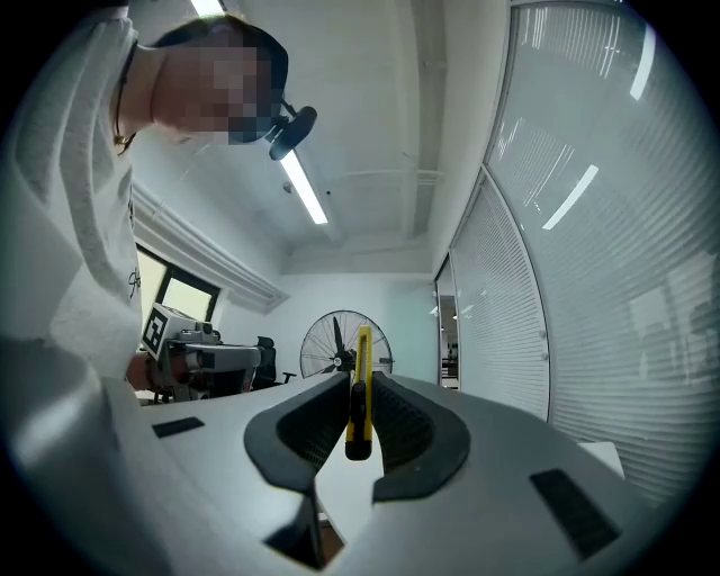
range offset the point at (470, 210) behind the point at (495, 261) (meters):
0.4
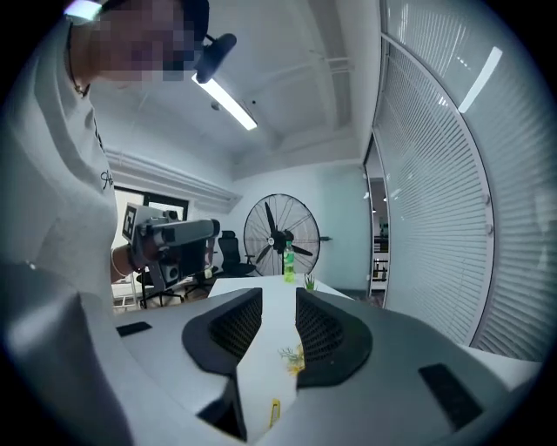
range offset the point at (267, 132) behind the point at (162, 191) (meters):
0.6
